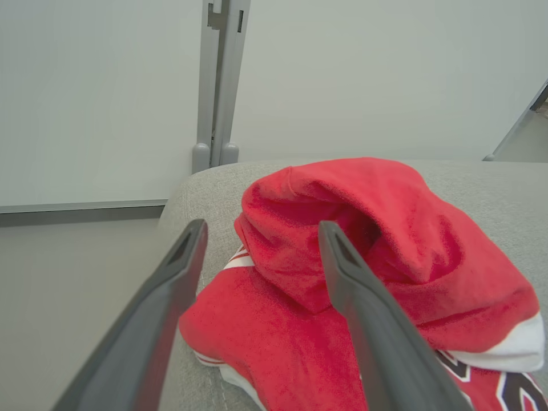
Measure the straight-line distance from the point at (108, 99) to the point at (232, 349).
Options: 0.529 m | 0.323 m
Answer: 0.529 m
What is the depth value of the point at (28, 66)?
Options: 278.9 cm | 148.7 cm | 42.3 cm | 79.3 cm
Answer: 42.3 cm
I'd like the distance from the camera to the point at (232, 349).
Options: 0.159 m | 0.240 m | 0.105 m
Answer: 0.159 m
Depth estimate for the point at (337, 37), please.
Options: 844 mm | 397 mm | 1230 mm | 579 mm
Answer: 579 mm
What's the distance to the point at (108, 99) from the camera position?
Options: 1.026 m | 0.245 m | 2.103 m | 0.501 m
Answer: 0.501 m
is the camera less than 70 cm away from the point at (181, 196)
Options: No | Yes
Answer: Yes
